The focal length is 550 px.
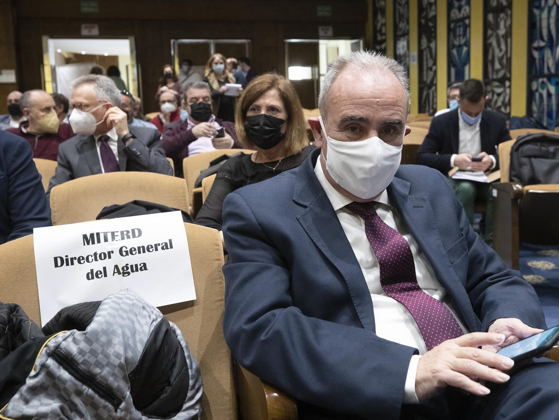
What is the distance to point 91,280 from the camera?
154 cm

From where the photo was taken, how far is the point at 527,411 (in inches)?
42.4

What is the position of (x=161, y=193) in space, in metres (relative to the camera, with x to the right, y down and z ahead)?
(-0.53, -0.07, 2.49)

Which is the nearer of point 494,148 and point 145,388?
point 145,388

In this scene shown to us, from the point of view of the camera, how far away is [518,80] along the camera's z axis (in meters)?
8.32

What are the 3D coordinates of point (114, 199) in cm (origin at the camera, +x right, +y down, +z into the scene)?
(-74, -5, 246)

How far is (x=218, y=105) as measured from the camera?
5315mm

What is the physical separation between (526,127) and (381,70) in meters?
6.74

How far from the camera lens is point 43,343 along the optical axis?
1.17 metres

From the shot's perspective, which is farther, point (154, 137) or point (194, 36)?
point (194, 36)

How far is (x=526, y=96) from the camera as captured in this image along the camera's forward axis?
321 inches

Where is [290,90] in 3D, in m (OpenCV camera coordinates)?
(0.06, -0.60, 2.76)

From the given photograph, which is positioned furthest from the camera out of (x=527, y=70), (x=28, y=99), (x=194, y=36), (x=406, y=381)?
(x=194, y=36)

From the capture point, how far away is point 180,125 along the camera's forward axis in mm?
4661

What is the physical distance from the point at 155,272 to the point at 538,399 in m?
1.03

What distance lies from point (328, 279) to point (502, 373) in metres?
0.45

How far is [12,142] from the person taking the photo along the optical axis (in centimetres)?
212

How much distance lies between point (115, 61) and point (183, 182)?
1237cm

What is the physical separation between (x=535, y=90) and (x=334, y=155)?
7739 millimetres

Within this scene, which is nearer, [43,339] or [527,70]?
[43,339]

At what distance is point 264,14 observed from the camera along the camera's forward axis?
12.7m

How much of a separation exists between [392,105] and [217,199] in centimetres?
123

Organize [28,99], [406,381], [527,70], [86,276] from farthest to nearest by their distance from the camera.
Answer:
[527,70]
[28,99]
[86,276]
[406,381]
